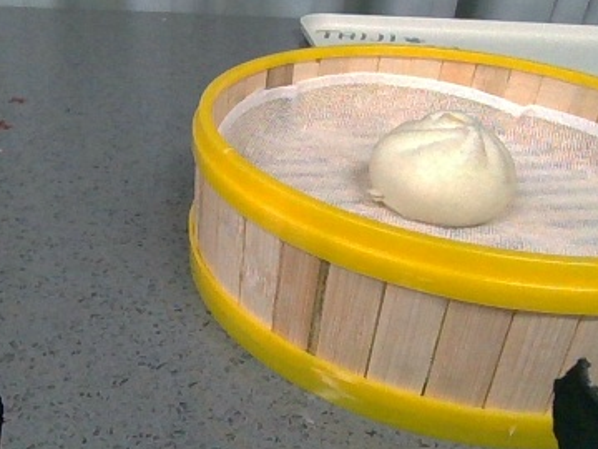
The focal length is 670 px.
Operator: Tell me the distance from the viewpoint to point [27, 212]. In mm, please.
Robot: 306 mm
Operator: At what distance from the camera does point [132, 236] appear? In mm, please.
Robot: 297 mm
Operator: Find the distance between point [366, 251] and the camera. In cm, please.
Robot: 19.1 cm
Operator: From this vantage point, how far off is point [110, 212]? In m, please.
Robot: 0.315 m
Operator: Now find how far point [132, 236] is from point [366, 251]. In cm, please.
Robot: 14.3 cm
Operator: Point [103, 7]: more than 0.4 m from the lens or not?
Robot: yes
